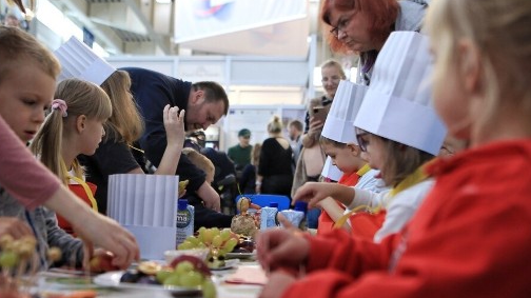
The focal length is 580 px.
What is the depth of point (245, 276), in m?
1.24
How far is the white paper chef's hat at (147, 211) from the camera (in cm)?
157.8
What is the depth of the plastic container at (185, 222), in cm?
197.6
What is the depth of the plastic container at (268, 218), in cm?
244.5
